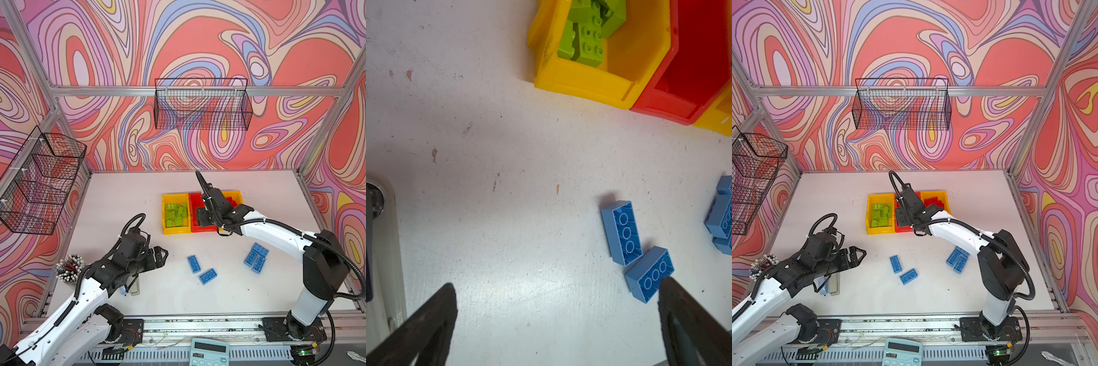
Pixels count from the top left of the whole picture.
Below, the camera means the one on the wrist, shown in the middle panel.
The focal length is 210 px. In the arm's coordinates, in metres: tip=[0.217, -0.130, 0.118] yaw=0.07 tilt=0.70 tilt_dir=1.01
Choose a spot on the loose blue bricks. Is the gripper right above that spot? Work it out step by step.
Loose blue bricks: at (622, 233)
Spot straight below the gripper: (491, 247)
Error right in the image ≈ 0.143 m
Error up in the image ≈ 0.004 m
Image right, in the arm's axes = (cos(yaw), sin(yaw)) = (cos(0.07), sin(0.07)) = (0.998, 0.070)
Image up, in the arm's axes = (-sin(yaw), cos(yaw)) = (-0.070, 0.998)
Move = error right × image right + error up × image up = 0.143 × (0.998, 0.070) + 0.004 × (-0.070, 0.998) = (0.142, 0.014) m
New position = tip + move = (0.217, -0.130) + (0.142, 0.014) = (0.359, -0.116) m
Length of the move = √(0.142² + 0.014²) = 0.143 m
Lined up (within 0.02 m)? 0.143 ≥ 0.02, so no
